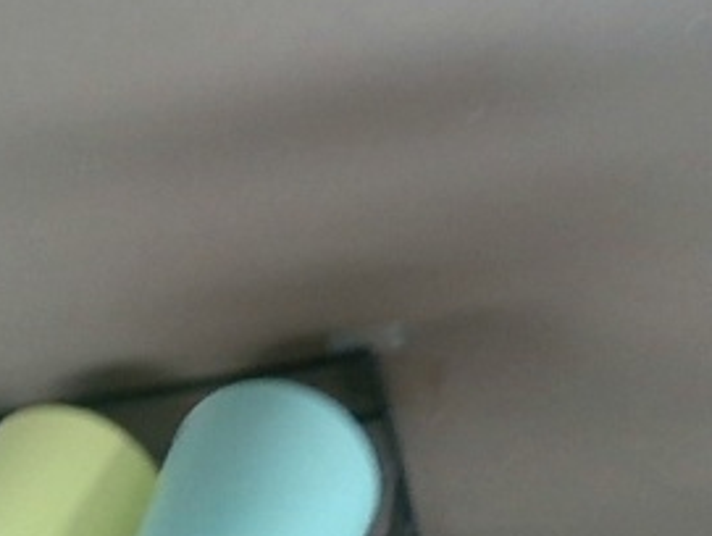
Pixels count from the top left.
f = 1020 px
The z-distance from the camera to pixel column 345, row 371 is 43.0 cm.
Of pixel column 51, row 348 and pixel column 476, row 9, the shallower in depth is pixel column 476, row 9.
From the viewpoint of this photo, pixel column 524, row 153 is 39.9 cm away.
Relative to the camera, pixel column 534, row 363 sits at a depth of 42.4 cm.
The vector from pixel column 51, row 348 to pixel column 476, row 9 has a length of 23.1 cm.
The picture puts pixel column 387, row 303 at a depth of 42.3 cm.
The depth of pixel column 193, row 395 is 44.3 cm.
